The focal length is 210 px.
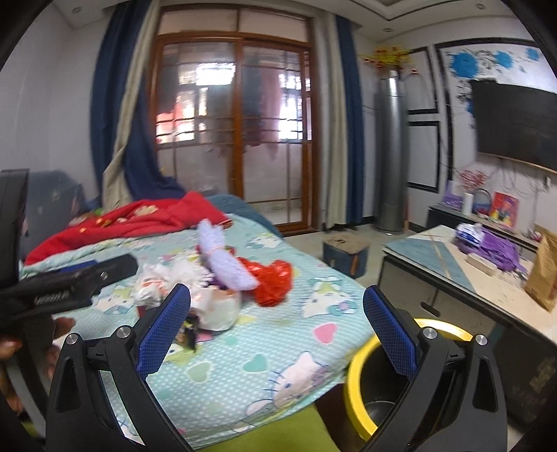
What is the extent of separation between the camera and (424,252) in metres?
0.732

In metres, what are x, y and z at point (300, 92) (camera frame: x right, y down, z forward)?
(0.256, -1.468, 1.963)

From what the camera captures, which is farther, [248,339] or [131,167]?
[131,167]

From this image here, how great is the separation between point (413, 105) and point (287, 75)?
147.3 centimetres

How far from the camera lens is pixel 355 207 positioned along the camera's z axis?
2.177 m

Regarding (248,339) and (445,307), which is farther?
(445,307)

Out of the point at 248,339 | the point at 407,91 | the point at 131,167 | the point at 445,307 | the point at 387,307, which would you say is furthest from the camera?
the point at 407,91

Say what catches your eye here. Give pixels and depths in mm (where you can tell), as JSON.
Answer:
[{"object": "yellow-rimmed black bin", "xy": [379, 379]}, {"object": "small blue box", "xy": [344, 252], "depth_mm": 1277}, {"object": "brown paper bag", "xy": [543, 274]}, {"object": "low table", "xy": [453, 263], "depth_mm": 615}]

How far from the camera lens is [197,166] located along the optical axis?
70.84 inches

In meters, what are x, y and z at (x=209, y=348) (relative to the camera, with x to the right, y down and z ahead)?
(-0.074, 0.132, 0.200)

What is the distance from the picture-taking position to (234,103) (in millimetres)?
1716

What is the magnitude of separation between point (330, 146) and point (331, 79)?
2.453 feet

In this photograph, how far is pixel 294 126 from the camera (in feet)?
6.761

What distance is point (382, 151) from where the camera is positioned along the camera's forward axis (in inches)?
81.13

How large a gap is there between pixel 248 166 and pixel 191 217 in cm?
147.3

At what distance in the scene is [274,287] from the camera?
0.948 feet

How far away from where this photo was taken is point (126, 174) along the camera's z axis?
114.6cm

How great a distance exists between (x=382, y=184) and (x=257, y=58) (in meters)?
1.917
